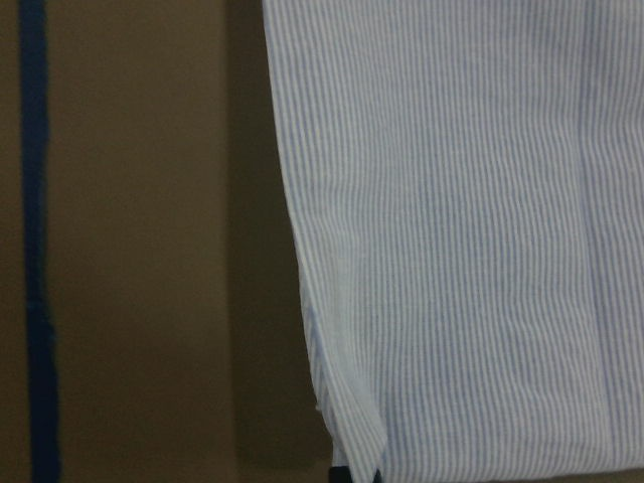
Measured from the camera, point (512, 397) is 0.18 meters away.
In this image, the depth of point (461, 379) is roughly 0.18 meters.
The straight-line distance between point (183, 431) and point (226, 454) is 0.02 meters.
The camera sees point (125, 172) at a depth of 0.18 meters.
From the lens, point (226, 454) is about 0.17 meters away.
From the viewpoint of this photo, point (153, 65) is 0.19 meters away.
